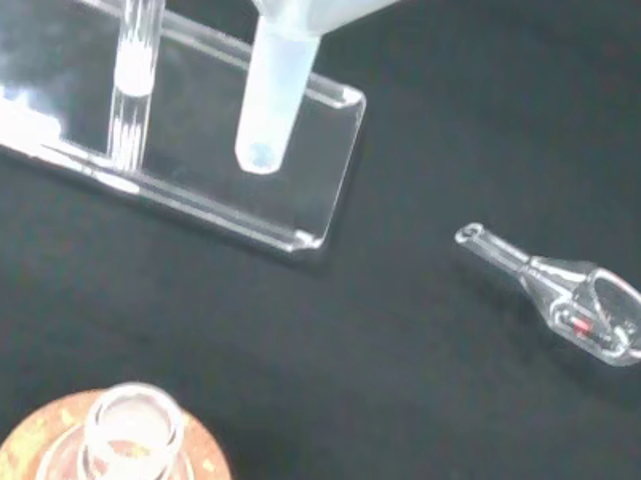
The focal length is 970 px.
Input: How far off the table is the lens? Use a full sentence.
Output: The camera is 35.7 centimetres above the table.
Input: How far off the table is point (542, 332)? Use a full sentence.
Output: Point (542, 332) is 0.0 centimetres above the table.
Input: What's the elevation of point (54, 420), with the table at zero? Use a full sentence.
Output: Relative to the table, the height of point (54, 420) is 3.0 centimetres.
